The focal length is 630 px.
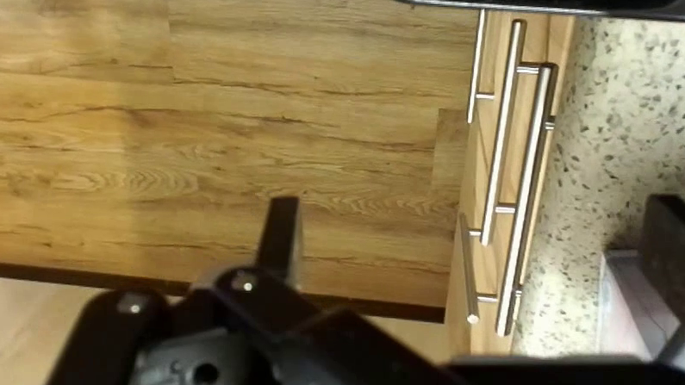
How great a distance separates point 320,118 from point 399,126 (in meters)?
0.155

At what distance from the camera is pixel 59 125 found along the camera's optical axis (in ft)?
4.287

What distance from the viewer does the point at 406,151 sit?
123.4 centimetres

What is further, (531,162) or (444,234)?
(444,234)

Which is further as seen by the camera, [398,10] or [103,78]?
[103,78]

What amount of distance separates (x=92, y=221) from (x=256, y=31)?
1.928 ft

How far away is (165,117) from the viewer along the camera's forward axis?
1268 mm

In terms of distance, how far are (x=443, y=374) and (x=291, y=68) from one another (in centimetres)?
113.4

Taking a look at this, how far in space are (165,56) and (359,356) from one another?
120.3 centimetres

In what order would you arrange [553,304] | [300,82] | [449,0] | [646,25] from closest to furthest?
[449,0]
[646,25]
[553,304]
[300,82]

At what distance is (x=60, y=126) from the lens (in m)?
1.307

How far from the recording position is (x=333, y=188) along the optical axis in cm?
129.5

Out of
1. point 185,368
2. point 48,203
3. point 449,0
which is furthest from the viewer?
point 48,203

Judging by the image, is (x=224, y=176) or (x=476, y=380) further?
(x=224, y=176)

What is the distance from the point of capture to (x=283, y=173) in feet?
4.241

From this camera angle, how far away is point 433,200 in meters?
1.277

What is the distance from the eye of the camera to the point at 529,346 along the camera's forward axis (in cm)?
36.3

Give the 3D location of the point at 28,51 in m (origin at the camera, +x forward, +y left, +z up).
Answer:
(1.238, 0.612, 0.277)

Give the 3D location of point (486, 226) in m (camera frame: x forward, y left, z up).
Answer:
(0.554, -0.126, -0.029)

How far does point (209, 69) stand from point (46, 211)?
52.5 centimetres

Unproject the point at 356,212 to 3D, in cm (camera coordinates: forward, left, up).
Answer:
(131.4, -2.9, -4.0)

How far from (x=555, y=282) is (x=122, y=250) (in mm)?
1258

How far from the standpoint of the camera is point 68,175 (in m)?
1.360
